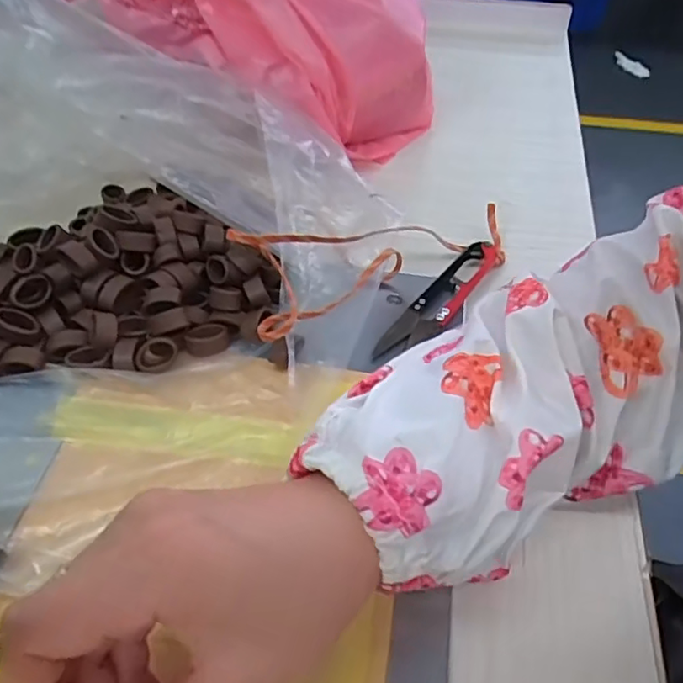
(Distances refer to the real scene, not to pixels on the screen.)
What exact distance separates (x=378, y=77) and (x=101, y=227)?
0.21 meters

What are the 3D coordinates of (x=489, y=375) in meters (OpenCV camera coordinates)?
(0.055, 0.013, 0.223)

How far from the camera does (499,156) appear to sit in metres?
0.43

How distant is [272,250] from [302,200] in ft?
0.12

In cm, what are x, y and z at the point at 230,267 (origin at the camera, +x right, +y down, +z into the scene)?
(-5.7, -3.8, 31.5)

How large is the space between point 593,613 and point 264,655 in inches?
5.16

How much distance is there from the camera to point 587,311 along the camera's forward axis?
0.24 metres

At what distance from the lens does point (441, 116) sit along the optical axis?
0.47 meters

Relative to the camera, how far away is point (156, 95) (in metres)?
0.33

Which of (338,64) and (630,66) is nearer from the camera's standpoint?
(338,64)

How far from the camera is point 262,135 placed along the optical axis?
1.108ft

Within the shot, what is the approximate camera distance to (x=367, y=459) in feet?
0.64

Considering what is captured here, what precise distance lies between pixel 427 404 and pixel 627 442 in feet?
0.31

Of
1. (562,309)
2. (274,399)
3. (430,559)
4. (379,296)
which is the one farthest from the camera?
(379,296)

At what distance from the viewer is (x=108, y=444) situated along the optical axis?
0.28 metres

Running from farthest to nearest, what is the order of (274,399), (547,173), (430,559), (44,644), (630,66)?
(630,66) > (547,173) > (274,399) > (430,559) > (44,644)

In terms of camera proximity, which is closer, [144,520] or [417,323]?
[144,520]

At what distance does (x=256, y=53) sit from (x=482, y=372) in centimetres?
27.0

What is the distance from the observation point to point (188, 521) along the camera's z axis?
6.67 inches

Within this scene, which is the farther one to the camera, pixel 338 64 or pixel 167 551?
pixel 338 64

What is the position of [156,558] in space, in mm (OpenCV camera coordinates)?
(-48, 56, 161)

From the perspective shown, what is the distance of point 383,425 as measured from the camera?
0.21m
